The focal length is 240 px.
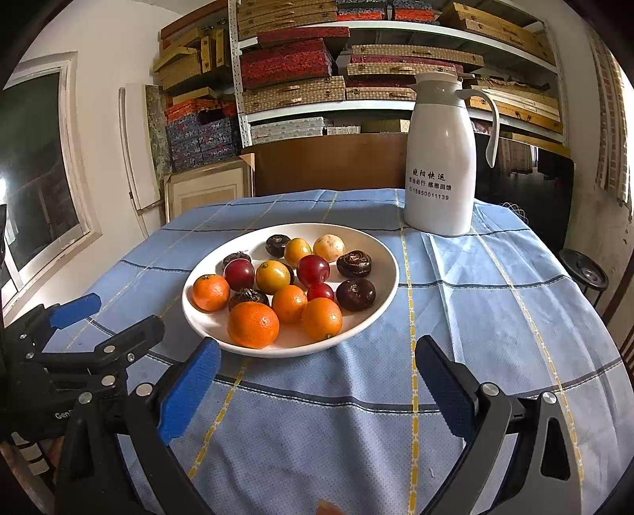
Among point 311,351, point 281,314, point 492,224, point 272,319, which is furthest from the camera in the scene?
point 492,224

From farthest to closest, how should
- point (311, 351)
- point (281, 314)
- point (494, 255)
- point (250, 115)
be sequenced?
1. point (250, 115)
2. point (494, 255)
3. point (281, 314)
4. point (311, 351)

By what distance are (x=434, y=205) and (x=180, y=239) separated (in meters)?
0.533

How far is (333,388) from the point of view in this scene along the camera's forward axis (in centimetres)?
18.6

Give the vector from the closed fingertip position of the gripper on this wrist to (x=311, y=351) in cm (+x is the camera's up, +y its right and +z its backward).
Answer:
(-2.6, -0.7, -5.2)

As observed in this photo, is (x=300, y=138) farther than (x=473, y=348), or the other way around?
(x=300, y=138)

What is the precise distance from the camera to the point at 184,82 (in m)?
1.026

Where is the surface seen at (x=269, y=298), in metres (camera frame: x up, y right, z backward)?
(-0.031, -0.054, -0.260)

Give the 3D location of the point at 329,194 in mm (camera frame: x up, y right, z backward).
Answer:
(207, 28, -643)

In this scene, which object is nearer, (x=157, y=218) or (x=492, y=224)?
(x=492, y=224)

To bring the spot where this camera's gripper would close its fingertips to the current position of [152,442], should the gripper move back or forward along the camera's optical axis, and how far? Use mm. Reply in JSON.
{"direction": "back", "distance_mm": 88}

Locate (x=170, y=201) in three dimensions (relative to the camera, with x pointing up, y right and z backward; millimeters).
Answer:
(439, -943, -1299)

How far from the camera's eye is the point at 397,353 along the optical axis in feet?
0.688

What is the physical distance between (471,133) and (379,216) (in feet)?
0.845

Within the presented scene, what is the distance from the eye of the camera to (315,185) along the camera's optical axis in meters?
1.191

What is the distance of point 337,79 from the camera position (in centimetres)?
90.5

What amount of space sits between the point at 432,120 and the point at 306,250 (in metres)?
0.307

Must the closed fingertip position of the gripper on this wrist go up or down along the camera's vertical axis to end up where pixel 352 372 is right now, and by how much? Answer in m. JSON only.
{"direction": "down", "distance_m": 0.051}

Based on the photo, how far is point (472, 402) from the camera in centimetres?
6.0

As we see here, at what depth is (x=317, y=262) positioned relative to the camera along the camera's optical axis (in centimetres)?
27.9

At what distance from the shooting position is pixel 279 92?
38.32 inches

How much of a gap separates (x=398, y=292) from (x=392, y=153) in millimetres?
1006

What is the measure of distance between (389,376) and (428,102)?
41.5 cm

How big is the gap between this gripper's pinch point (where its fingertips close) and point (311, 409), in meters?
0.085

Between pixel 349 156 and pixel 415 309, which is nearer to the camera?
pixel 415 309

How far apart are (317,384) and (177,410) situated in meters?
0.144

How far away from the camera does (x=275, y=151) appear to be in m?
1.155
